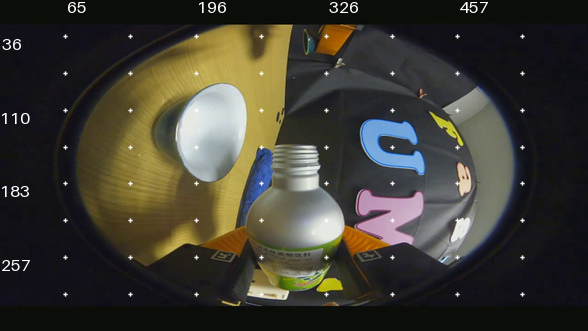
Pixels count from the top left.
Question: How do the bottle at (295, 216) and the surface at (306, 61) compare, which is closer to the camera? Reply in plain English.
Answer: Depth-wise, of the bottle at (295, 216) and the surface at (306, 61), the nearer is the bottle at (295, 216).

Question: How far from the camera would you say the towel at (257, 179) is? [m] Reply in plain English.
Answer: The z-distance from the camera to the towel at (257, 179) is 0.360 m.

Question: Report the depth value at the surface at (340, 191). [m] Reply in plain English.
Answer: The camera sees the surface at (340, 191) at a depth of 0.510 m.

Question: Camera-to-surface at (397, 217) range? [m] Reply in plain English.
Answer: The z-distance from the camera to the surface at (397, 217) is 0.432 m.

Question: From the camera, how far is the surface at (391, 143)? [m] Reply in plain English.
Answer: The estimated depth of the surface at (391, 143) from the camera is 0.516 m.

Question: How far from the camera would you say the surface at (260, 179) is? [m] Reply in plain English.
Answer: The z-distance from the camera to the surface at (260, 179) is 0.367 m.

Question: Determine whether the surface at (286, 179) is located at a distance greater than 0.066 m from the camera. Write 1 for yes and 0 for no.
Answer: 1

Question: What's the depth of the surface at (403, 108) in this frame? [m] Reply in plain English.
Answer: From where the picture was taken, the surface at (403, 108) is about 0.553 m away.

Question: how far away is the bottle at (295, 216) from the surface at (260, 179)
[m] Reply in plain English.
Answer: The straight-line distance between the surface at (260, 179) and the bottle at (295, 216) is 0.305 m.

